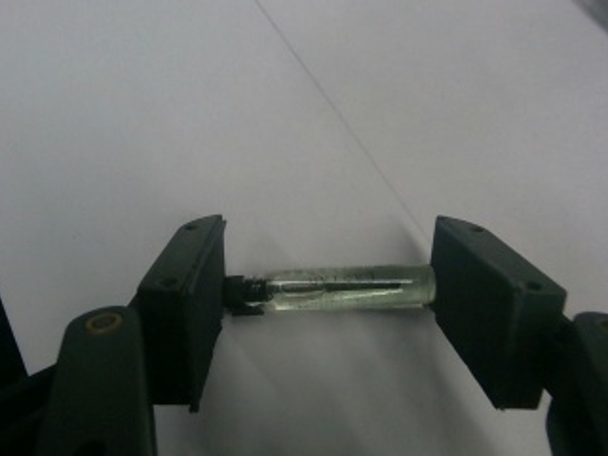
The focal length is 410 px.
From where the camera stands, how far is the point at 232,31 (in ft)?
0.448

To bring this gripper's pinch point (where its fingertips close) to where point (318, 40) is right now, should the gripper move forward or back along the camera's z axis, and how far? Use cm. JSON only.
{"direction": "forward", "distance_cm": 2.3}

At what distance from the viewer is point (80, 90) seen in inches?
5.07

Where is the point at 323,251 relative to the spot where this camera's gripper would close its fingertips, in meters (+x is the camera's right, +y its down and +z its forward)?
(0.001, 0.000, 0.002)

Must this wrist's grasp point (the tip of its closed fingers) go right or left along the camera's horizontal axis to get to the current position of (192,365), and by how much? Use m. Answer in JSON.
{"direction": "left", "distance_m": 0.023}

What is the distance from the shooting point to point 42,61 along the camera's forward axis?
0.432ft

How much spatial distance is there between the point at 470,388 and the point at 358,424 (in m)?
0.030

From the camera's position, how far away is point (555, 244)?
116 millimetres

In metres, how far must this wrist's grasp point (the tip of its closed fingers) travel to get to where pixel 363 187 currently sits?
0.023

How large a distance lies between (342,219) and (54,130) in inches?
3.65

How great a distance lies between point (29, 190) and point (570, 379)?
0.137m

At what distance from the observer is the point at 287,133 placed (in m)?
0.126

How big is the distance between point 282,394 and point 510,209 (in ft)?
0.266

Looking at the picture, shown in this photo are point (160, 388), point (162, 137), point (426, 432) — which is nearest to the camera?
point (160, 388)

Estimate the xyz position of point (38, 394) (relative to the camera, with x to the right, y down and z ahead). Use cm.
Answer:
(-4.0, 2.5, 6.1)

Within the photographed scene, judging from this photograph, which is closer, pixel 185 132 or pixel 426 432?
pixel 426 432

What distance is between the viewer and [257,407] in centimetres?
10.3

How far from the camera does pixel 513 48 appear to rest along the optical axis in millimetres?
136

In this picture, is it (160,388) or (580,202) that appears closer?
(160,388)

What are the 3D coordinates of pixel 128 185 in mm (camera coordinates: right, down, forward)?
(-52, -13, 120)

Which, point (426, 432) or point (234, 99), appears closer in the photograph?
point (426, 432)

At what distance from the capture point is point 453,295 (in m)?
0.085

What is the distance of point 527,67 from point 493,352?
103mm

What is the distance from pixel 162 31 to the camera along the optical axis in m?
0.136

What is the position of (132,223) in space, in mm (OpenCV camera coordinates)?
(-49, -1, 116)

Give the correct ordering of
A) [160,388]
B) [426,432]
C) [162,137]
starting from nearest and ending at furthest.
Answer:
[160,388]
[426,432]
[162,137]

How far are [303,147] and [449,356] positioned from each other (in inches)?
2.78
